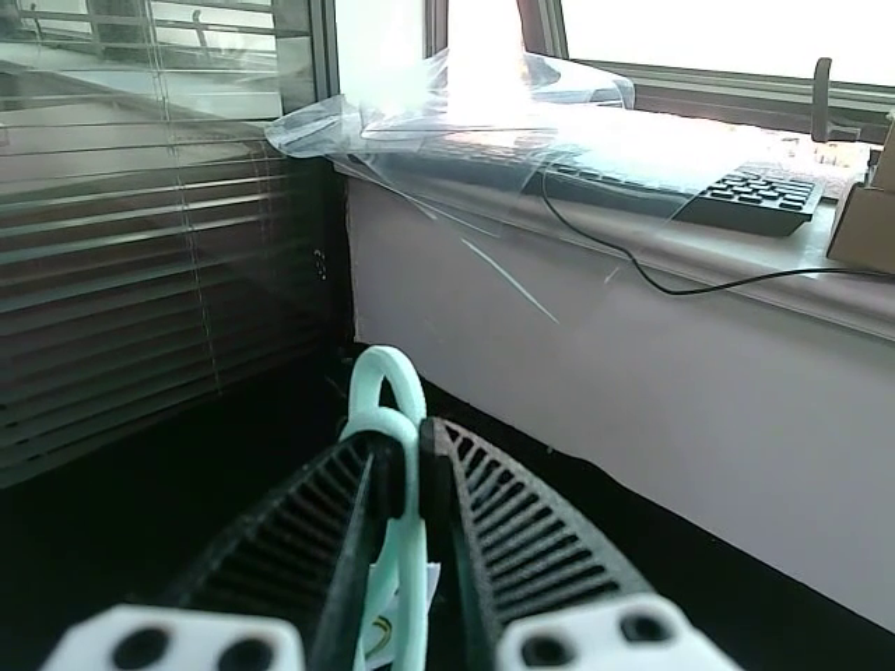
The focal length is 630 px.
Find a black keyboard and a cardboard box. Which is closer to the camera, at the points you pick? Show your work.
Black keyboard: pixel (747, 201), depth ≈ 47.5 cm
Cardboard box: pixel (862, 243), depth ≈ 40.4 cm
Depths: 40.4 < 47.5
Closer: cardboard box
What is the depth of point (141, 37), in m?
0.581
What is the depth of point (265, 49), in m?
0.666
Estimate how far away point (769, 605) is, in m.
0.512
